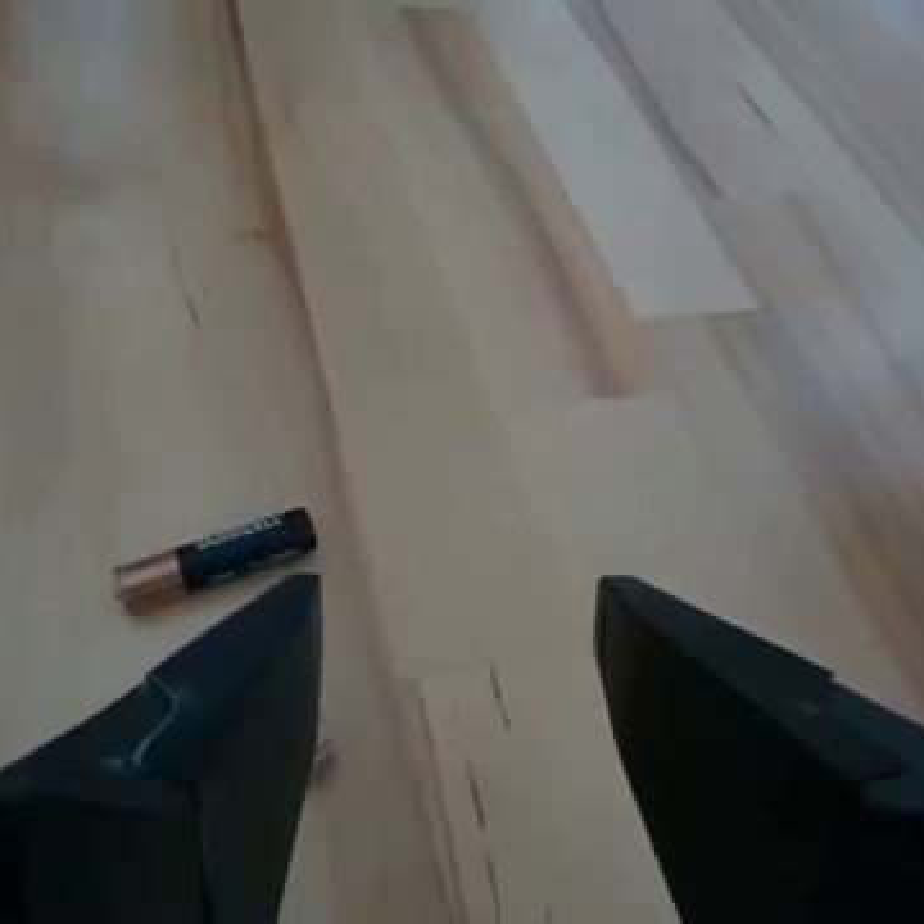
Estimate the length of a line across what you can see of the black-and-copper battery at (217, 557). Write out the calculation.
Actual span ≈ 4.4 cm
Edges: (116, 593), (310, 526)
Apparent span = √((310 − 116)² + (593 − 526)²) = 205 px
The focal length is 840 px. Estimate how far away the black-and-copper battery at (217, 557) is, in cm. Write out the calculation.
Depth = focal length × actual span / apparent span = 840 × 4.4 / 205 = 18.0 cm
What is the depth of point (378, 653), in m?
0.177
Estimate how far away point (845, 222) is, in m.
0.275
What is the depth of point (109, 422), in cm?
20.5
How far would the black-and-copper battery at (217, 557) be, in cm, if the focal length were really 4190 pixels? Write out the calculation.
Depth = focal length × actual span / apparent span = 4190 × 4.4 / 205 = 89.9 cm
